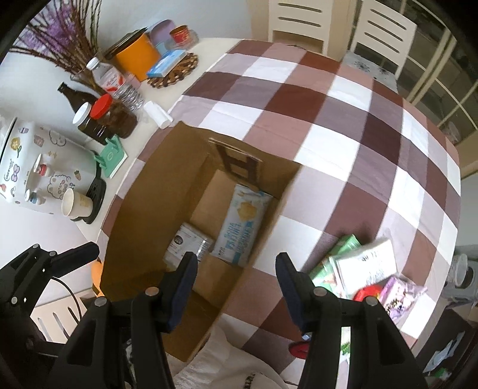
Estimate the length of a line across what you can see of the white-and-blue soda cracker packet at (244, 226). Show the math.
Actual span ≈ 5.9 cm
Endpoints: (224, 219), (258, 232)
Span in pixels = √((258 - 224)² + (232 - 219)²) = 36 px
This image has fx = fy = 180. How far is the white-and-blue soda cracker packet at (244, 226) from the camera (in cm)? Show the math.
Depth = focal length × actual span / span in pixels = 180 × 5.9 / 36 = 29.5 cm
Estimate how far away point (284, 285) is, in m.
0.095
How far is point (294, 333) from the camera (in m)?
0.264
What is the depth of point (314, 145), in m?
0.318
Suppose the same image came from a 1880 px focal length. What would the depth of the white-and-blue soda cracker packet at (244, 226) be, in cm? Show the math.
Depth = focal length × actual span / span in pixels = 1880 × 5.9 / 36 = 308.1 cm
